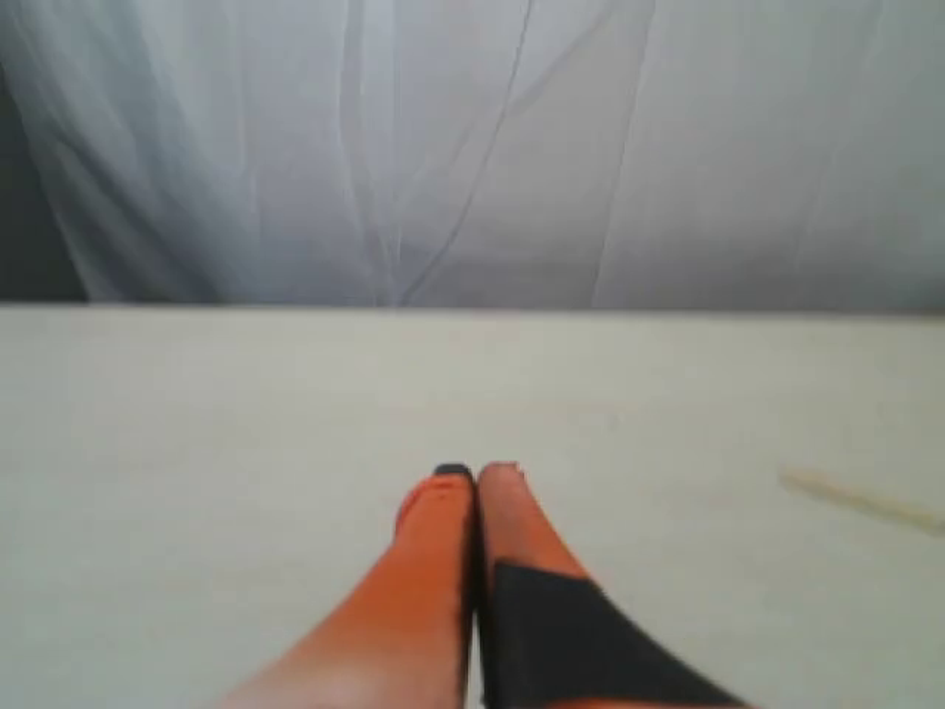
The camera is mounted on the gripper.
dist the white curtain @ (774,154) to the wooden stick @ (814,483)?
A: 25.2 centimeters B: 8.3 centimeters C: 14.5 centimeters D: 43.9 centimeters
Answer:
D
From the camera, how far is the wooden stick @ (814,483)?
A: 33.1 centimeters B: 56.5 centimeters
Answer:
B
